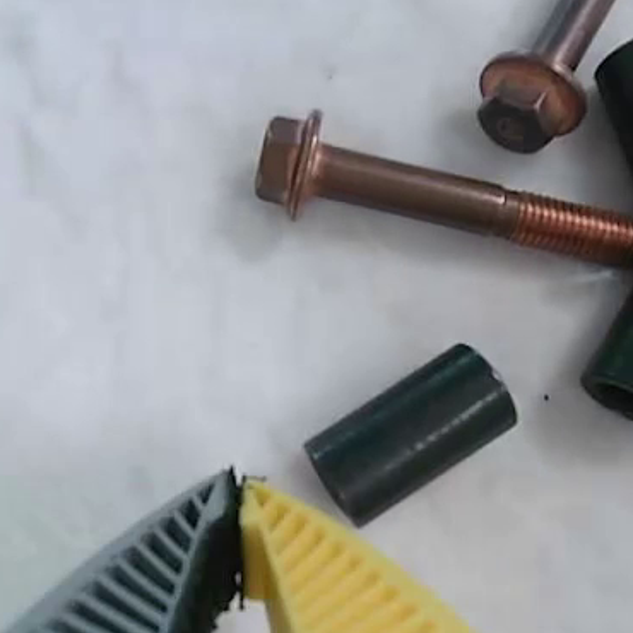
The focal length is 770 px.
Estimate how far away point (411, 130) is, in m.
0.160
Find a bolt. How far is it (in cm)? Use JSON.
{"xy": [430, 190], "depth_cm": 14.7}
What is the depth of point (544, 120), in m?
0.148
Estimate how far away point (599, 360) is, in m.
0.145
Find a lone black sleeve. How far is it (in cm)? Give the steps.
Position in the image: (409, 435)
Edge pixels: (325, 489), (498, 376)
Apparent size = √((498 - 325)² + (489 - 376)²) = 207 px
Actual size ≈ 3.8 cm
Depth = focal length · actual size / apparent size = 770 · 3.8 / 207 = 14.1 cm
